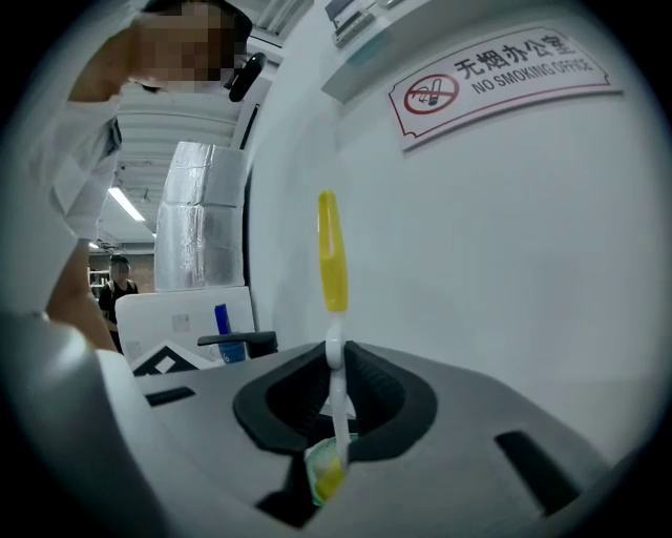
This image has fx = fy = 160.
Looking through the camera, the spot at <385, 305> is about 162 mm away.
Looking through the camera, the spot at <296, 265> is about 311 mm away.
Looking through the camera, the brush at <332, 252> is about 114 mm away.
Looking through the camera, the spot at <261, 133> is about 630 mm away.
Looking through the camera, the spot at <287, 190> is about 351 mm away.
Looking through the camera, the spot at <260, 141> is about 610 mm away.
